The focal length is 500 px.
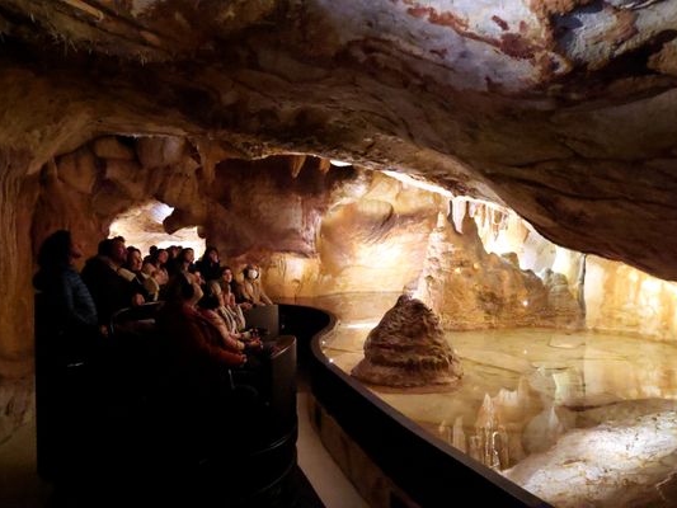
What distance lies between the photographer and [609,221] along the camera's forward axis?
382 cm

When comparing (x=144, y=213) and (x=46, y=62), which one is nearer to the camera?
(x=46, y=62)

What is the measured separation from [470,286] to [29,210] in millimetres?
8308

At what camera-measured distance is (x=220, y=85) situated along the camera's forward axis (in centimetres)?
410

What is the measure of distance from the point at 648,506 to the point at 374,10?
12.5ft

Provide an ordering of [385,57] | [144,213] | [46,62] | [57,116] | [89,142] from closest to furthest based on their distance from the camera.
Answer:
[385,57] < [46,62] < [57,116] < [89,142] < [144,213]

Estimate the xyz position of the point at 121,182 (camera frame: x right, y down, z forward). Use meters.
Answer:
(-3.52, -1.16, 8.14)

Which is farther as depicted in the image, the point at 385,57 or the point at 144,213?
the point at 144,213

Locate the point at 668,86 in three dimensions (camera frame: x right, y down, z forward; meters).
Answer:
(1.57, -0.79, 2.39)

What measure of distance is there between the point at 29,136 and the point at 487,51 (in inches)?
182

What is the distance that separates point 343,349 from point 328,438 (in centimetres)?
375

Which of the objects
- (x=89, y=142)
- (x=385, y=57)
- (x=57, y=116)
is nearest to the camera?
(x=385, y=57)

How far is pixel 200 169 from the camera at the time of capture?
34.4 feet

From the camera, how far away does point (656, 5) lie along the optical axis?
2060 mm

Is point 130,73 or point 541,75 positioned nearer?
point 541,75

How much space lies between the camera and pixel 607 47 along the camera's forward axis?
232 centimetres

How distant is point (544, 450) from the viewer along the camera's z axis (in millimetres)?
4773

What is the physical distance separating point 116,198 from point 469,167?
21.0 feet

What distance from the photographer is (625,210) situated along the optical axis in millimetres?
3541

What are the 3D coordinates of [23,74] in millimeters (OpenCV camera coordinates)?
(-2591, -1477, 4127)

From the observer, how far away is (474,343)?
9.59 m

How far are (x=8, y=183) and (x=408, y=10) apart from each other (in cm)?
454

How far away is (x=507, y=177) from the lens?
4.01m
